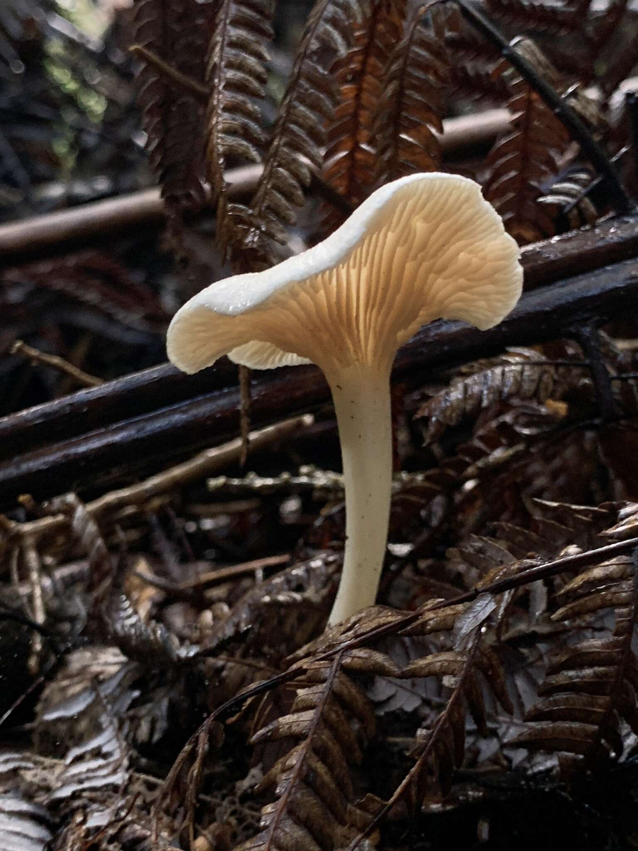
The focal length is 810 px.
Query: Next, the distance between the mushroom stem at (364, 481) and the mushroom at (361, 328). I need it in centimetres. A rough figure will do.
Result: It's about 2 cm.
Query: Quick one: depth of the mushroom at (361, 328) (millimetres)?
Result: Roughly 109 mm.
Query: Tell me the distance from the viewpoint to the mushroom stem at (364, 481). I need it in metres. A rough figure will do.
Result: Depth: 0.11 m.
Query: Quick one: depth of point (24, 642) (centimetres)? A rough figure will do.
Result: About 12 cm.
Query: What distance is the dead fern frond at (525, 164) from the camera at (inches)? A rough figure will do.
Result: About 5 in from the camera.
